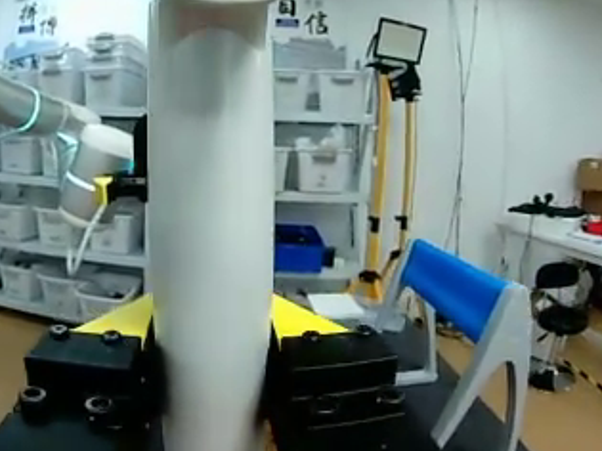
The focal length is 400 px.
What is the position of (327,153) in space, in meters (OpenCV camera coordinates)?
(0.139, -0.359, 2.029)

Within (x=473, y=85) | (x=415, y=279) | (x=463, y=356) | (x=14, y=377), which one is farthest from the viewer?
(x=473, y=85)

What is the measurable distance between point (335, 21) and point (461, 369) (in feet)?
7.731

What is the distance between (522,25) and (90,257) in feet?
11.836

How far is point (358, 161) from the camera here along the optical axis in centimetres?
254.2

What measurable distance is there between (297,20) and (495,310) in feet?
8.442

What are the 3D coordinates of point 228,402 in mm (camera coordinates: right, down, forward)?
(-13, 36, 75)

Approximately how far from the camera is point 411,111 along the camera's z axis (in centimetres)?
224.6

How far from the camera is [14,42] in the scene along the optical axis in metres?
2.241

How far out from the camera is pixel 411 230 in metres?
2.778

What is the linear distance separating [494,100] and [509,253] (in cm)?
114.7

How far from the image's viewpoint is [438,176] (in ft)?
9.041

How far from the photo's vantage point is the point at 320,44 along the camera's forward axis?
2511mm

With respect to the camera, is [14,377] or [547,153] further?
[547,153]

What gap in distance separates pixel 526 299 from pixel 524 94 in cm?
308.4

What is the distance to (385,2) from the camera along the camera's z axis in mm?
2532

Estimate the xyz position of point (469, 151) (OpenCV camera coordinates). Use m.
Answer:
(1.259, -0.480, 2.768)

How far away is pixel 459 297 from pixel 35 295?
2531mm

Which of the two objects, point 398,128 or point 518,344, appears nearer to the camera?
point 518,344

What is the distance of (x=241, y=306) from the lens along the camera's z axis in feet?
0.236

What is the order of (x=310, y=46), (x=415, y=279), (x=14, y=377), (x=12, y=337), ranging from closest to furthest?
(x=415, y=279) → (x=14, y=377) → (x=12, y=337) → (x=310, y=46)

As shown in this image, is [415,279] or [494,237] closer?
[415,279]

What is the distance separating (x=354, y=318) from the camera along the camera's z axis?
2.780ft
